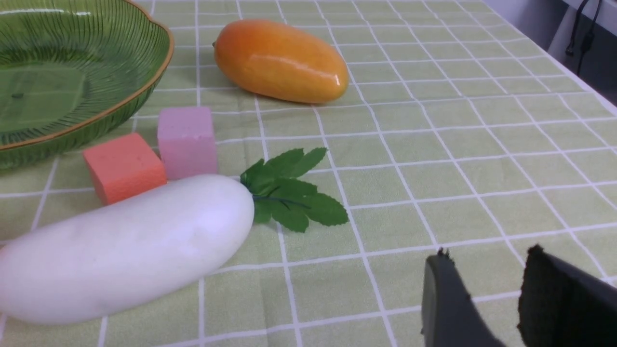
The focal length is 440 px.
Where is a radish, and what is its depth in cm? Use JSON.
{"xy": [101, 261], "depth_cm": 19.6}
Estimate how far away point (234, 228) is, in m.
0.232
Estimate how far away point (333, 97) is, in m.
0.367
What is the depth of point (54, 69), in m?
0.390
